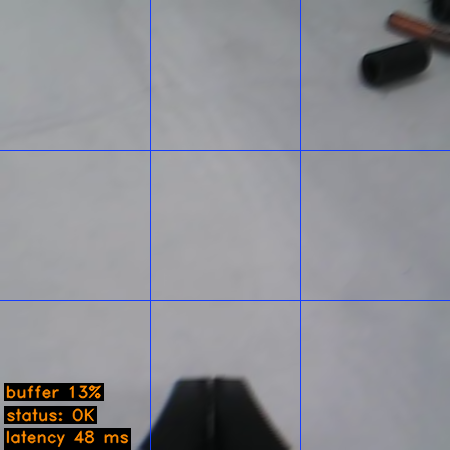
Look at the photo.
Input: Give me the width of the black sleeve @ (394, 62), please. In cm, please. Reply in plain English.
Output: roughly 1.9 cm
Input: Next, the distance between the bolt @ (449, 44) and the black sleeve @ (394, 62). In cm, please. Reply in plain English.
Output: They're about 5.2 cm apart.
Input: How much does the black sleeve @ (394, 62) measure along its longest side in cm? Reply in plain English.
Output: Somewhere around 3.9 cm.
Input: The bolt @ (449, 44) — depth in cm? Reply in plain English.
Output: The bolt @ (449, 44) sits about 35.6 cm away.
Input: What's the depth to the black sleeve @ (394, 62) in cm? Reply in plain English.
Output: It's roughly 33.0 cm from the lens.
